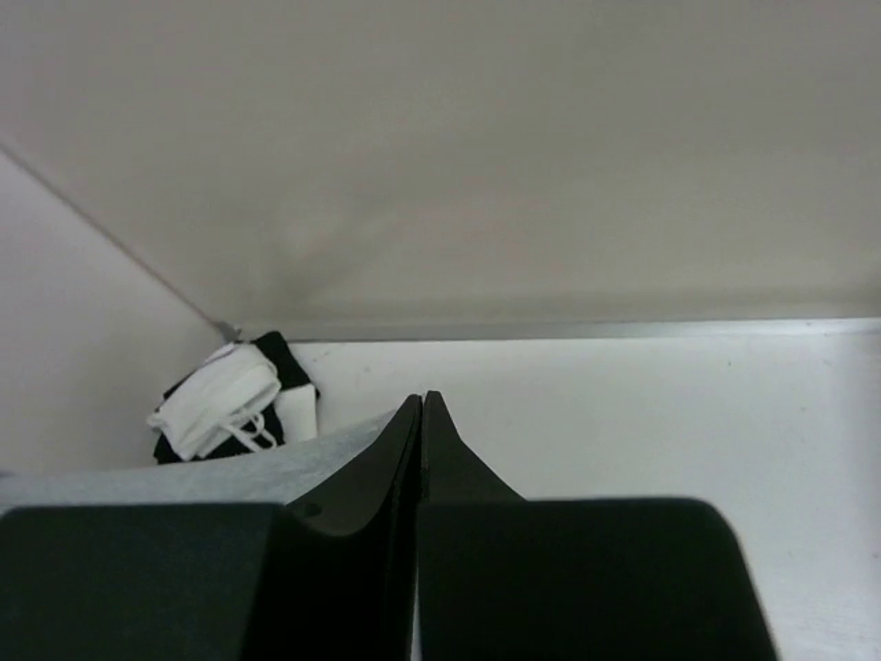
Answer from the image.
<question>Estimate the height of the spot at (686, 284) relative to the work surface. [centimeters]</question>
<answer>It's 6.2 centimeters up.</answer>
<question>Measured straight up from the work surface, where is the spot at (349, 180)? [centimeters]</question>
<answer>It's 26.8 centimeters up.</answer>
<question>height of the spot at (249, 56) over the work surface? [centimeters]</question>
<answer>Its height is 41.6 centimeters.</answer>
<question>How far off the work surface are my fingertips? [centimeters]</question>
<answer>The drop is 44.8 centimeters.</answer>
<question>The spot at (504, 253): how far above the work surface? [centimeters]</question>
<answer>Its height is 13.4 centimeters.</answer>
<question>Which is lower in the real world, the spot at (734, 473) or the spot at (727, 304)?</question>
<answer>The spot at (734, 473) is lower.</answer>
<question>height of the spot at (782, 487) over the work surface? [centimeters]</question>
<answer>Its height is 0.0 centimeters.</answer>
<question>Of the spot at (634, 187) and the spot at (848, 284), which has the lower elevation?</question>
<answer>The spot at (848, 284) is lower.</answer>
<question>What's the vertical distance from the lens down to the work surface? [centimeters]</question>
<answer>The camera is at 56.9 centimeters.</answer>
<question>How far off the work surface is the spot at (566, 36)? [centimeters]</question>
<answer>It's 36.7 centimeters up.</answer>
